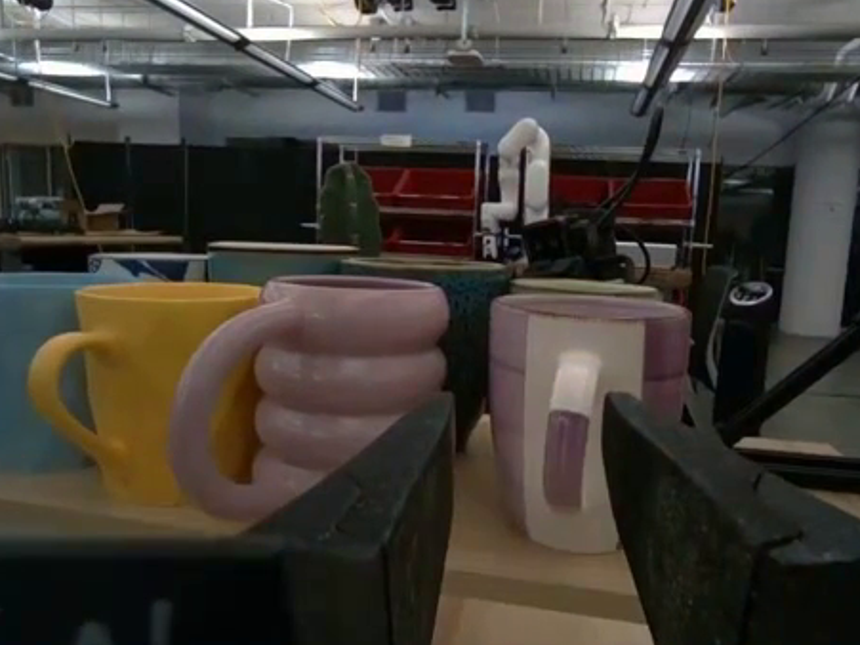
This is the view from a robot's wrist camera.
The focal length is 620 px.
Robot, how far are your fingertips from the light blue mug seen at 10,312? about 29.6 cm
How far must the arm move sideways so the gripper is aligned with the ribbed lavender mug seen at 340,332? 7.0 cm left
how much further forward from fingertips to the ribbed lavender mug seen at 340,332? about 14.4 cm
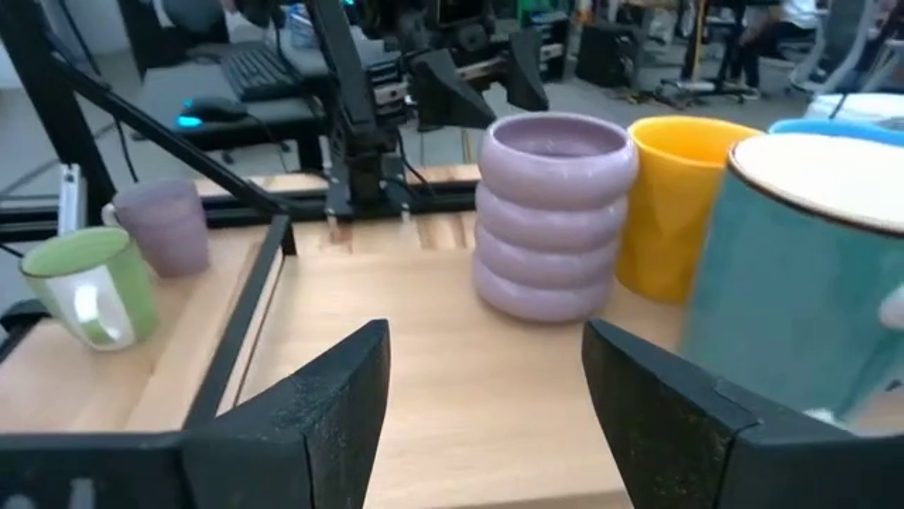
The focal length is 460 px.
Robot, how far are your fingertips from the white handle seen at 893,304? about 14.3 cm
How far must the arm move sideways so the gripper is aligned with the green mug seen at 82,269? 33.3 cm left
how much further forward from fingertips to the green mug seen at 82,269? about 27.2 cm
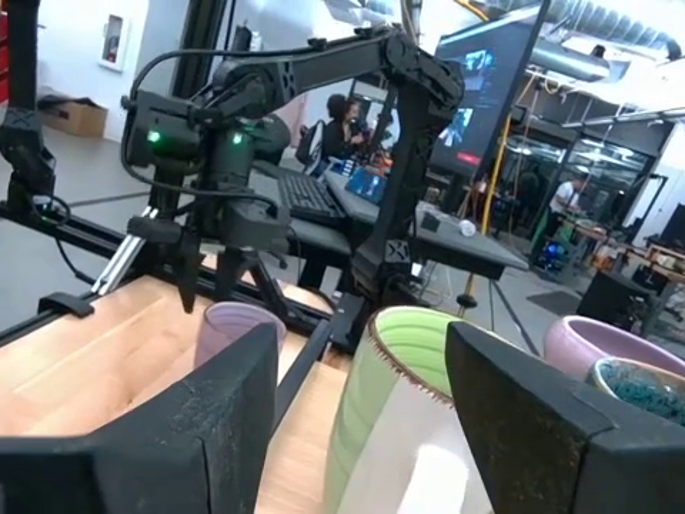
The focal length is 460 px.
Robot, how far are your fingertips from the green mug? about 6.5 cm
